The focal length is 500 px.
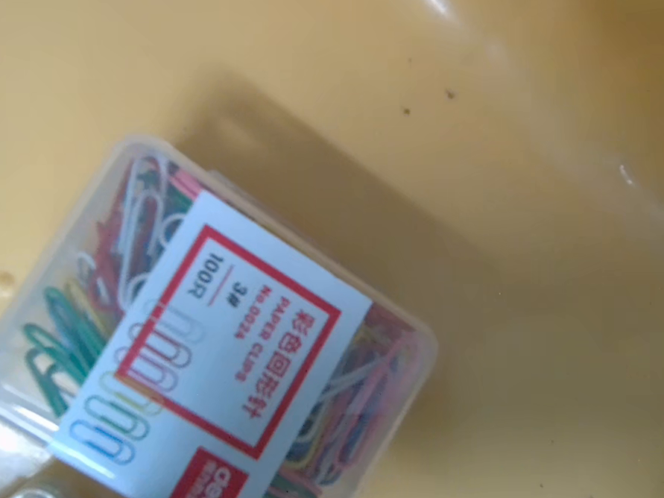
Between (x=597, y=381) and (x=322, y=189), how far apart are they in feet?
0.276

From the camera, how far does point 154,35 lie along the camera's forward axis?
10.7cm

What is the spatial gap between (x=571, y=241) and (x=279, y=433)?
0.084 meters

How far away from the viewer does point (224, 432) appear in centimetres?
8.3

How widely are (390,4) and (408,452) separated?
0.098m

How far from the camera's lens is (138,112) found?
0.108m

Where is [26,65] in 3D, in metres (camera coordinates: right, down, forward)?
(-0.062, -0.035, 0.105)

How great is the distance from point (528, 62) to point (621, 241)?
0.157ft

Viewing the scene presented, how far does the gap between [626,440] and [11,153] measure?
6.28 inches

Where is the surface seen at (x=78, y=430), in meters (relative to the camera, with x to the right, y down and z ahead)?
(-0.040, 0.027, 0.081)

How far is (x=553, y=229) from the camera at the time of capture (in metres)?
0.122

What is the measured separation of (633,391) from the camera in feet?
0.421

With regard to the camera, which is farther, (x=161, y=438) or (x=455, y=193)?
(x=455, y=193)

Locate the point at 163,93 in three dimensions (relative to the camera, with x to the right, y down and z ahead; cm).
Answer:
(-3.5, -3.1, 10.9)

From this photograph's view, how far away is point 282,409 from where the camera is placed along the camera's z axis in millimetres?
85

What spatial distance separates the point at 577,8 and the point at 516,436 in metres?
0.099

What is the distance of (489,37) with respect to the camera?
11.6cm

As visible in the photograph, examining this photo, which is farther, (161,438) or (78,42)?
(78,42)

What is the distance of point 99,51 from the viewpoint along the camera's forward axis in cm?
10.6

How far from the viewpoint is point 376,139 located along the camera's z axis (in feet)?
0.377

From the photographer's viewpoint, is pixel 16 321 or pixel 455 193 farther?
pixel 455 193
